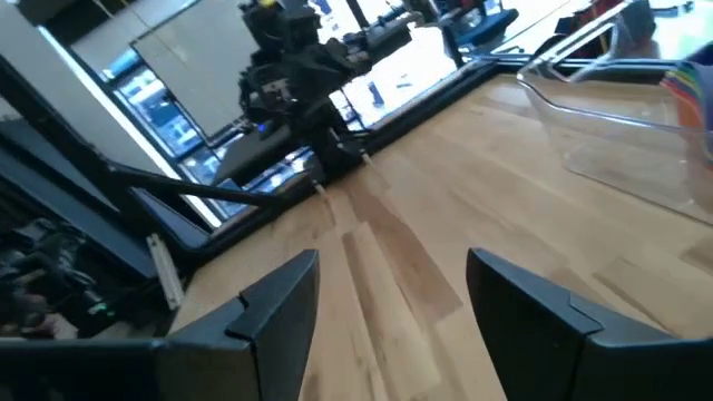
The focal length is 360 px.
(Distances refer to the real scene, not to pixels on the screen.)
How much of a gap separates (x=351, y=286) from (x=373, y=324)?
7.3 cm

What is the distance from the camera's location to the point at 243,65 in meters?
2.593

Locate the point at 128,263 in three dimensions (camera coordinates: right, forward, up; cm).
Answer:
(-169.2, 258.1, -43.9)

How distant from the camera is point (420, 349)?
29.7 centimetres

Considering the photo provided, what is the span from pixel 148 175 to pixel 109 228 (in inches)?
99.03

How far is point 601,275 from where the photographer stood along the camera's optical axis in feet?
0.868

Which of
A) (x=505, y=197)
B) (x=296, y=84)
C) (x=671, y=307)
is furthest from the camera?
(x=296, y=84)

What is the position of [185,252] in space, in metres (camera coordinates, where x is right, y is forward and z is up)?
(-0.358, 0.722, -0.100)

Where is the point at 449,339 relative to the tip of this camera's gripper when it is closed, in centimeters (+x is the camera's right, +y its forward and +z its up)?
(5.7, 18.0, -9.1)

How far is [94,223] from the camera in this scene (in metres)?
2.585

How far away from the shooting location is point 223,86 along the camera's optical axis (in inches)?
104.92

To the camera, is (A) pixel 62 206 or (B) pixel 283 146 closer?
(B) pixel 283 146

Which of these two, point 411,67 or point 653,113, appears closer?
point 653,113

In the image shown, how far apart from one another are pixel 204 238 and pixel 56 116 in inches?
13.21

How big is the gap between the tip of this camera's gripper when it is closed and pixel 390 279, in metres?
0.287

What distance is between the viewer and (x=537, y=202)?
36.2 centimetres

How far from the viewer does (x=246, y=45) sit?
8.319ft

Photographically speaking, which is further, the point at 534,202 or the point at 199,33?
the point at 199,33

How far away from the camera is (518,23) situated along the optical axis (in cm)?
249.1

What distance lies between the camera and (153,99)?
9.255 feet

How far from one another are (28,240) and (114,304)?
0.837ft

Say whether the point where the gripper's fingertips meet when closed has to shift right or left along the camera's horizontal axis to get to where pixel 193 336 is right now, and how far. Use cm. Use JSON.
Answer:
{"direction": "left", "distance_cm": 3.8}

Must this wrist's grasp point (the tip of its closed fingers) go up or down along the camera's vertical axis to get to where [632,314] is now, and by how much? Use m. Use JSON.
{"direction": "down", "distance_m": 0.054}

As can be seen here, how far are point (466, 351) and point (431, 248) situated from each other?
134mm

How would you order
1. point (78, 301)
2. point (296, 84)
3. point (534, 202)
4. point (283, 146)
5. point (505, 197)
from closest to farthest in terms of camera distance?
point (534, 202)
point (505, 197)
point (296, 84)
point (78, 301)
point (283, 146)

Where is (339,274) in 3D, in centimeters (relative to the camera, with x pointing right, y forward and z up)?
(-3.1, 44.7, -8.9)

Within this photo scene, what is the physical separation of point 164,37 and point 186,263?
2.416m
